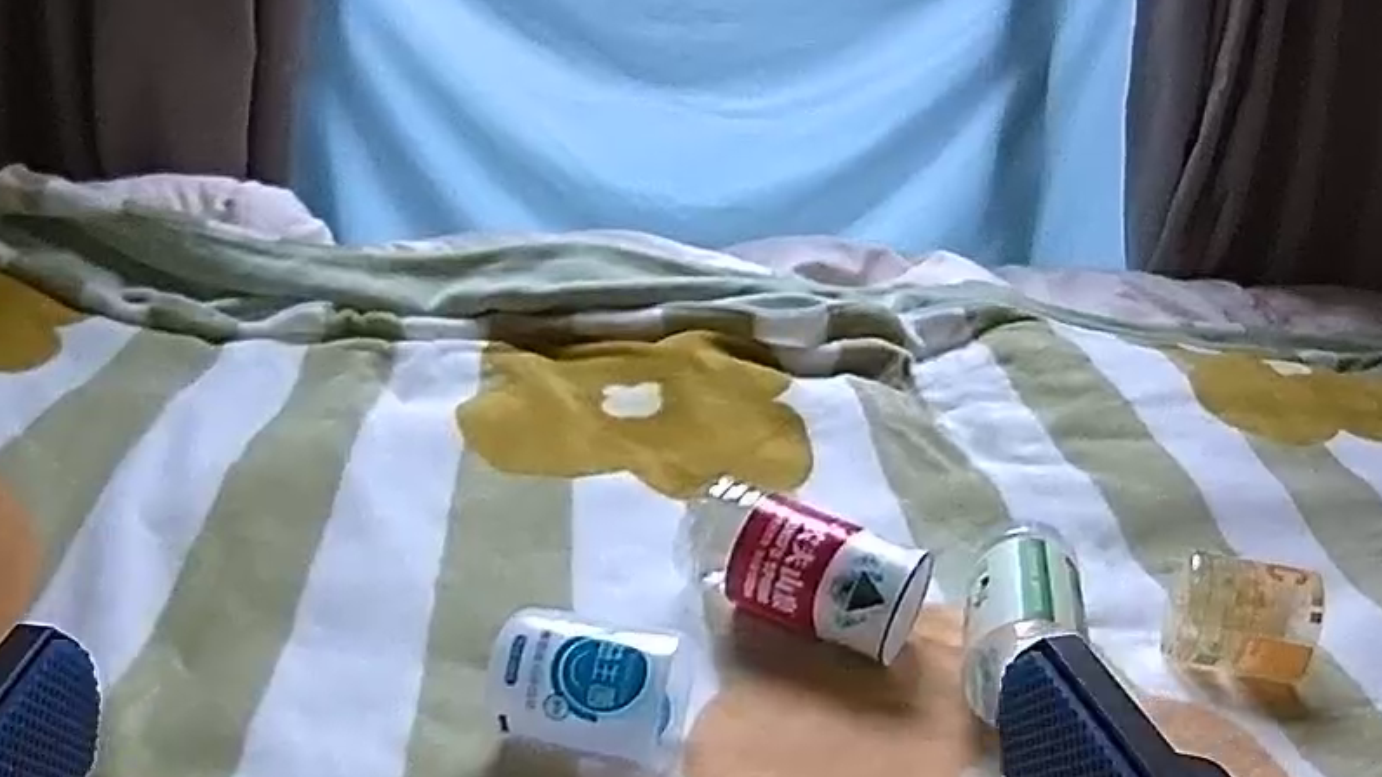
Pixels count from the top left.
<question>If the green-labelled cup at column 1021, row 597 and the yellow cup at column 1245, row 630 were packed in a box in reverse order from how the photo shows them, which side would the yellow cup at column 1245, row 630 be on, left or right?
Options: right | left</question>
<answer>left</answer>
<question>Suppose the image is rotated so its left edge becomes the top edge. Would the red-labelled cup at column 809, row 572 be above or below the yellow cup at column 1245, row 630?
Options: below | above</question>
<answer>above</answer>
<question>If the green-labelled cup at column 1021, row 597 were pushed directly toward the centre of the photo, which way would it move in the image, left or right?
Options: left | right</question>
<answer>left</answer>
<question>Answer true or false: the red-labelled cup at column 809, row 572 is to the right of the blue-labelled cup at column 591, row 690.
Options: true | false</question>
<answer>true</answer>
